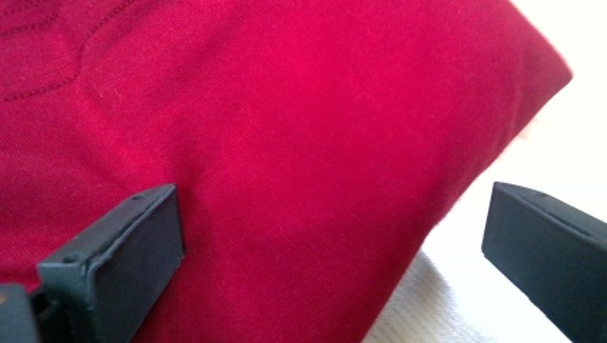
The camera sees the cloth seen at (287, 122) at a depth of 95 mm.
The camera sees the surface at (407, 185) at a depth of 98 mm.
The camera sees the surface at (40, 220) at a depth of 92 mm.
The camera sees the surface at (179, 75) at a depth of 113 mm.
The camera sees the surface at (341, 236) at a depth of 95 mm.
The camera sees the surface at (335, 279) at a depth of 86 mm.
